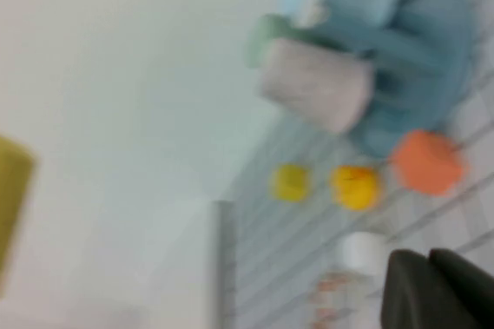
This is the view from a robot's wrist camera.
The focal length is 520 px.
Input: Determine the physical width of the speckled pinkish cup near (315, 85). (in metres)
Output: Probably around 0.059 m.
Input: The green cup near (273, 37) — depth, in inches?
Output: I'd estimate 18.0 in.
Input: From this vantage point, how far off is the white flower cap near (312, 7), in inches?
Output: The white flower cap near (312, 7) sits about 15.8 in away.
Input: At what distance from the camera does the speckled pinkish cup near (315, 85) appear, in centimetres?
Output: Its depth is about 43.2 cm.
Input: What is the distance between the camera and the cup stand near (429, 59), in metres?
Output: The cup stand near (429, 59) sits about 0.408 m away.
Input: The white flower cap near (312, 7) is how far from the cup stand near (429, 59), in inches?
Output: The distance is about 3.9 in.
